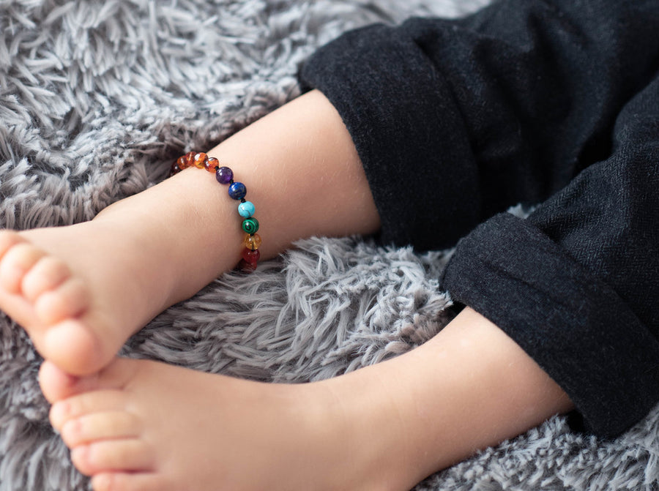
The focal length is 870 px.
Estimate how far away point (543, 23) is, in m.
0.385
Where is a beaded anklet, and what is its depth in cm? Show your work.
Pixel: (236, 195)
Opposite edges: (196, 151), (259, 257)
Span in the image = sqrt((259 - 196)^2 + (257 - 151)^2) = 123 px
Physical span ≈ 4.8 cm
Distance from the camera = focal length * physical span / span in the image = 870 * 4.8 / 123 = 34.0 cm
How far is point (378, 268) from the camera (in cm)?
34.7
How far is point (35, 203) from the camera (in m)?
0.326
